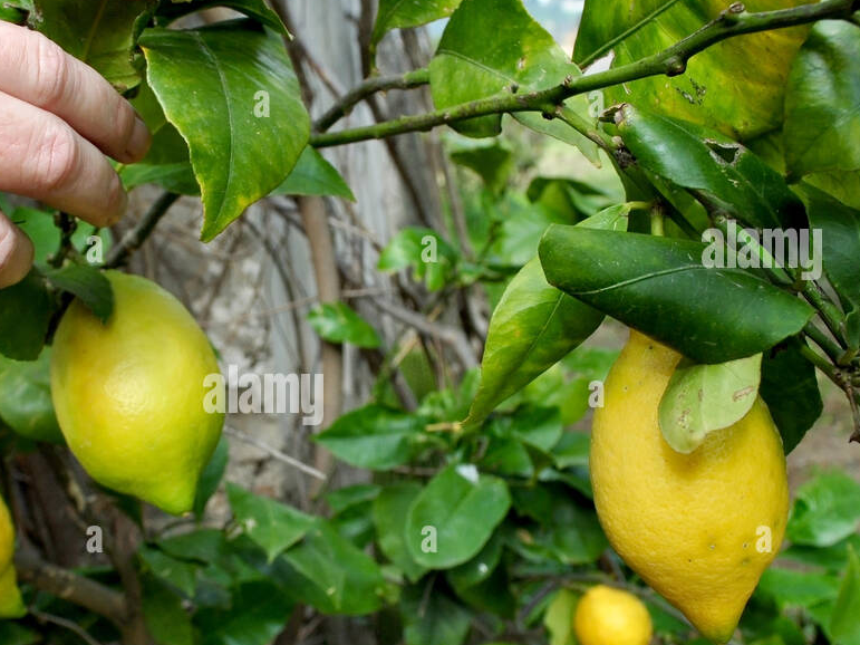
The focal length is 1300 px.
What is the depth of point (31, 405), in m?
0.626
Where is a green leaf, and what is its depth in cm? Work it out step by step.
Pixel: (669, 291)
Endpoints: (539, 248), (794, 331)
Span in the image = √((794 - 539)² + (331 - 248)²) = 268 px
Actual span ≈ 7.8 cm
Depth = focal length · actual span / span in the image = 1300 · 7.8 / 268 = 37.8 cm
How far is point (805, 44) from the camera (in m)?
0.387
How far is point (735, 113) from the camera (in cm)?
42.5
